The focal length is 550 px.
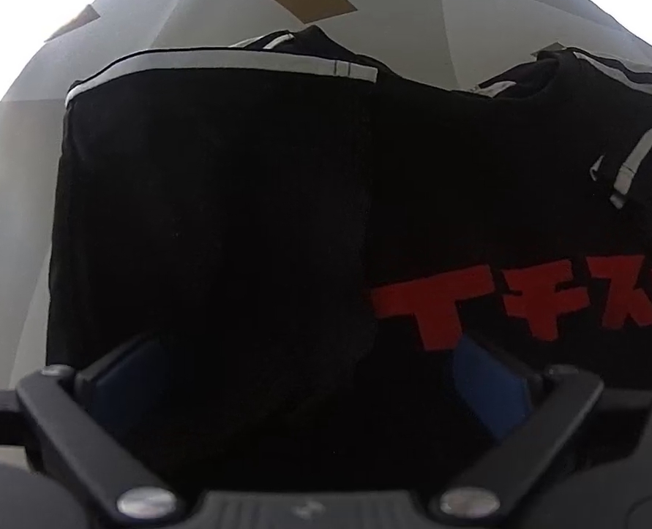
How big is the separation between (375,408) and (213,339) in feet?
0.189

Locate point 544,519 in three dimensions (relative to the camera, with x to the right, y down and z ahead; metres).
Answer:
(0.027, 0.032, 0.059)

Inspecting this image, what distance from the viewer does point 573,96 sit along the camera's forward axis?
25.5 cm

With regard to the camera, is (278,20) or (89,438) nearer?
(89,438)

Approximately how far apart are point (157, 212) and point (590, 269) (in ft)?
0.565

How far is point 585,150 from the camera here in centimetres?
23.8

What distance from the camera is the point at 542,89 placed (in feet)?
0.823

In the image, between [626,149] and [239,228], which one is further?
[626,149]

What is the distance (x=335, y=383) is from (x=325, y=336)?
0.016m

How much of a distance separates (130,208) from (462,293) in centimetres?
12.3

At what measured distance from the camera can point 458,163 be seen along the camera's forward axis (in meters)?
0.221

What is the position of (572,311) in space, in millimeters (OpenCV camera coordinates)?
(97, 20, 201)

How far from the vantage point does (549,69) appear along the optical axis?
0.857 feet

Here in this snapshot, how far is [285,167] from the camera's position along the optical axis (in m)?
0.194

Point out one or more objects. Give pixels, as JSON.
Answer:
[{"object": "black T-shirt", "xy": [222, 223]}]

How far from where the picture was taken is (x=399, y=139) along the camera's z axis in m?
0.219

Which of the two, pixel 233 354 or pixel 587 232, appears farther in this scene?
pixel 587 232

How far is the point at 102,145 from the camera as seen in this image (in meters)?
0.184
